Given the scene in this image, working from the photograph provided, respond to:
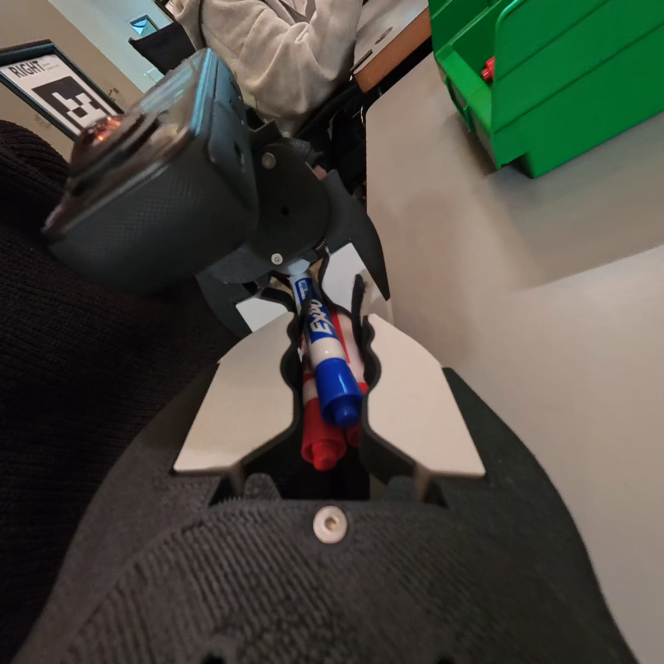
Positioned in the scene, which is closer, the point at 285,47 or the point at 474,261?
the point at 474,261

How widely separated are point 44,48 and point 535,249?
116.0cm

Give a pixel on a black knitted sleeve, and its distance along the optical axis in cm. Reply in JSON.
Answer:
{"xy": [90, 359], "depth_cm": 18.8}

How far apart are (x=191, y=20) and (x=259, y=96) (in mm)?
195

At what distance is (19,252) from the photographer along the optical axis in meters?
0.180

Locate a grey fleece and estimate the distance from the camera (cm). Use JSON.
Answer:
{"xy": [280, 46], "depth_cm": 63.1}

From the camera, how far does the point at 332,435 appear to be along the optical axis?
108 mm

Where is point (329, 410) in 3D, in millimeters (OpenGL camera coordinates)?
(-1, -29, -104)

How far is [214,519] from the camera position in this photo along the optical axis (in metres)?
0.051

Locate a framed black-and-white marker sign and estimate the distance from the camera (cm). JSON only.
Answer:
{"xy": [61, 90], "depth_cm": 67.8}

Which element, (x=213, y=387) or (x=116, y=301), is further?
(x=116, y=301)

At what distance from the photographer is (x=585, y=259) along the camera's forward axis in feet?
0.495

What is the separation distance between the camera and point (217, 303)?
0.154 m

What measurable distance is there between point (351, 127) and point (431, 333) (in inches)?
32.11

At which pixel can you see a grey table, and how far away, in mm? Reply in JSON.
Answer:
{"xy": [503, 323], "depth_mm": 162}

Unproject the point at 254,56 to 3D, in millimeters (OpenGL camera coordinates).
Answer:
(-188, 662, -670)

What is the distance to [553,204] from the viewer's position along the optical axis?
17.8 centimetres

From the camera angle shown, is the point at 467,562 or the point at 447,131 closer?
the point at 467,562

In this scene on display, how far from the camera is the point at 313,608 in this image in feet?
0.135

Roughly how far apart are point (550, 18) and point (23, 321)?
12.49 inches

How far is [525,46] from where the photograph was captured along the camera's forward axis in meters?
0.134
